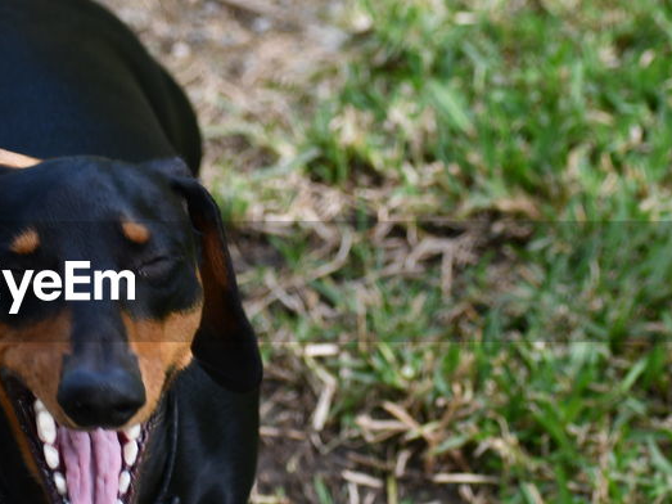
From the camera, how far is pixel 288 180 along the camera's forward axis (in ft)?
12.5

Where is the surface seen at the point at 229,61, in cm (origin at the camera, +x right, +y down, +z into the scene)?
(-30, -54, 424)

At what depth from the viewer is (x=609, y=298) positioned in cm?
347

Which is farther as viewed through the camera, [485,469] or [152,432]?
[485,469]

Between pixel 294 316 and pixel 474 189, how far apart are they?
0.57 metres

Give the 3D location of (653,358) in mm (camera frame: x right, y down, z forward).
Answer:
(684, 231, 3344)

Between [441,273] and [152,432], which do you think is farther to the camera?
[441,273]

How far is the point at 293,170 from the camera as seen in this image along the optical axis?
150 inches

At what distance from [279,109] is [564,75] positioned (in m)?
0.74

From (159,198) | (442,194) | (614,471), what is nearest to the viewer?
(159,198)

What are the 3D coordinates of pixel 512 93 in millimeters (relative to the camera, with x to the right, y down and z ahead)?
(448, -407, 3933)

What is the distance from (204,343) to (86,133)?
18.4 inches

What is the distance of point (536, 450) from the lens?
324 cm

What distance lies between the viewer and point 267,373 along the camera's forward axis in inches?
133

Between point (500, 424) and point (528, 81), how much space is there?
43.2 inches

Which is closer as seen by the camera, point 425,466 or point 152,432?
point 152,432

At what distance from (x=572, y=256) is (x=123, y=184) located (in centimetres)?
182

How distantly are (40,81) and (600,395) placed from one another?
1.43 m

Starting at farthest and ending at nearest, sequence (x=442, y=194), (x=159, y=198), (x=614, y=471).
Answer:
(x=442, y=194)
(x=614, y=471)
(x=159, y=198)

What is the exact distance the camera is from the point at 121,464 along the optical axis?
2115 mm

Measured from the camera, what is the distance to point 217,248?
2.18 m

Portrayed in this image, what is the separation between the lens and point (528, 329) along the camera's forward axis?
346cm

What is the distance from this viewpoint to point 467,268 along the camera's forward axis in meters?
3.65
